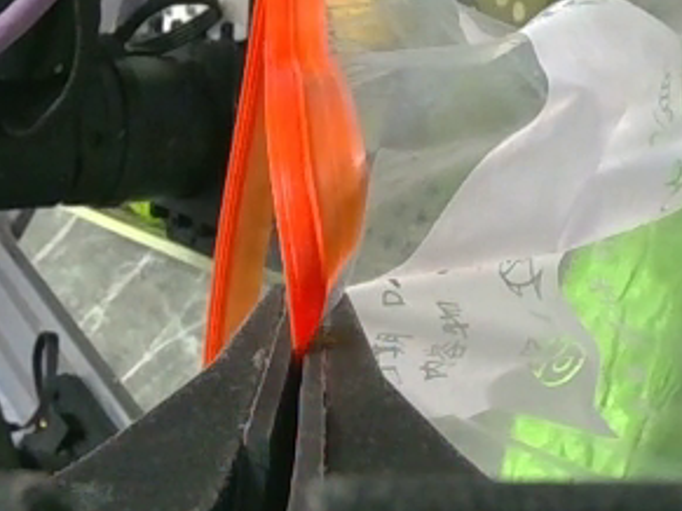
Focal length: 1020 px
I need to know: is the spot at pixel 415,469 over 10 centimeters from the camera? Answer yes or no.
no
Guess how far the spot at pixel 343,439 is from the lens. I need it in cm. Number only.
8.9
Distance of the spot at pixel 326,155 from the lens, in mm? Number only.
123
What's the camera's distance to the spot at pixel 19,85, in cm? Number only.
31.4
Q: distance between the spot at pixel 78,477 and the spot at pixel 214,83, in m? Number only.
0.291
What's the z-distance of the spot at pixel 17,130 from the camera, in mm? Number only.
320
